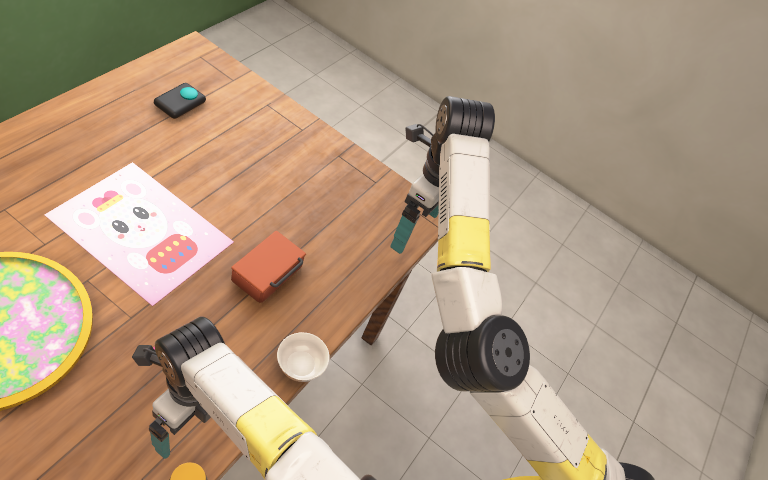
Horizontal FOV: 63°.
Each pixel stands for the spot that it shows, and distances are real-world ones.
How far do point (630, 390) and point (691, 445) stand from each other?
11.54 inches

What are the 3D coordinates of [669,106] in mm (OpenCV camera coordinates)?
(1201, -561, 2630)

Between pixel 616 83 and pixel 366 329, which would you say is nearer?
pixel 366 329

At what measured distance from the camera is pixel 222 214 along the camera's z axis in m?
1.616

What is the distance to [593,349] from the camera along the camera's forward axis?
8.498 feet

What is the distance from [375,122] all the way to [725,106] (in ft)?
5.026

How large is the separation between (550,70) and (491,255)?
890mm

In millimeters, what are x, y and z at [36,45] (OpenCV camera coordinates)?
(-1350, -755, 2429)

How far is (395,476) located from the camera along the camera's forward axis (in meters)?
2.070

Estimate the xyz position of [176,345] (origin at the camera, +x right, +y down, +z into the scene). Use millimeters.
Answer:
(-270, 137, 814)

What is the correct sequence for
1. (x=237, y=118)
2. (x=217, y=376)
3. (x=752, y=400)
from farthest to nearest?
(x=752, y=400)
(x=237, y=118)
(x=217, y=376)

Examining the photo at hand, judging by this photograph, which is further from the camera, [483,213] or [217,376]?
[483,213]

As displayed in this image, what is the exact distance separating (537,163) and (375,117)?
85.3cm

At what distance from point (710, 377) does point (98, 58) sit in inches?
117.02

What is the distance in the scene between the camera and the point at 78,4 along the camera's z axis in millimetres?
2474

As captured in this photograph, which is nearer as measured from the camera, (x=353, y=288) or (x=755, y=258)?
(x=353, y=288)

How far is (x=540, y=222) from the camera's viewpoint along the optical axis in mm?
2966

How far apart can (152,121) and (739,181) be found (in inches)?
91.63

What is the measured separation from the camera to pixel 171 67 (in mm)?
1898

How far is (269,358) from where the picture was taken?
1.409 meters

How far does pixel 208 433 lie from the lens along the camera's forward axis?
50.29 inches

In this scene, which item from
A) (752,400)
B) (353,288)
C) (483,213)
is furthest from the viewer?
(752,400)

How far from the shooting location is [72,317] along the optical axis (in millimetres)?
1339
